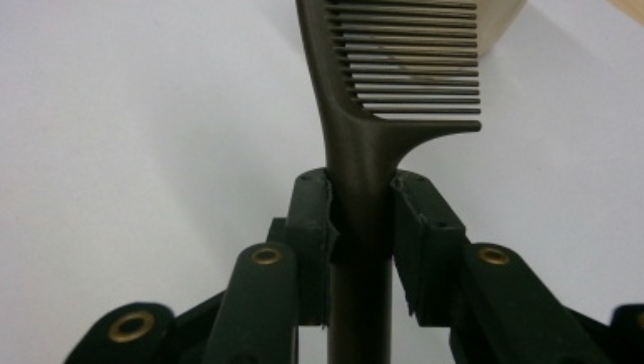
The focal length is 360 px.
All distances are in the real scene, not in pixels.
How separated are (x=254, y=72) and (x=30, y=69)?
0.441 feet

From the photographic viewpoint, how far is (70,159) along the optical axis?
20.2 cm

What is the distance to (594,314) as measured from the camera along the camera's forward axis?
186mm

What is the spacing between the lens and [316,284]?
0.066 metres

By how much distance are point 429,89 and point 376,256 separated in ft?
0.132

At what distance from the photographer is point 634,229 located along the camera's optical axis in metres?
0.207

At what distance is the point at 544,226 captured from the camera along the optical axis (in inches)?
8.01

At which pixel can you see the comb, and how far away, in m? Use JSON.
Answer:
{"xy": [392, 70], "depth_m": 0.082}

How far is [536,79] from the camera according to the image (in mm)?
244

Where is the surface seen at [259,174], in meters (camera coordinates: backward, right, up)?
(-0.205, -0.035, 0.004)

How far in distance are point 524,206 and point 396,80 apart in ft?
0.540

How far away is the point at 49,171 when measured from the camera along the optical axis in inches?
7.81

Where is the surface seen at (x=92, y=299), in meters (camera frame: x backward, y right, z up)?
(-0.175, -0.110, -0.056)

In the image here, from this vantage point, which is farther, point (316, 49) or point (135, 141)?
point (135, 141)

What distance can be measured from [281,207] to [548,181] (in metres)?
0.160

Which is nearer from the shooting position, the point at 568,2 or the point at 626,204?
the point at 626,204

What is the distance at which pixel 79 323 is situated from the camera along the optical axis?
0.562 feet

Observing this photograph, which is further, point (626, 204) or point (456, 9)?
point (626, 204)
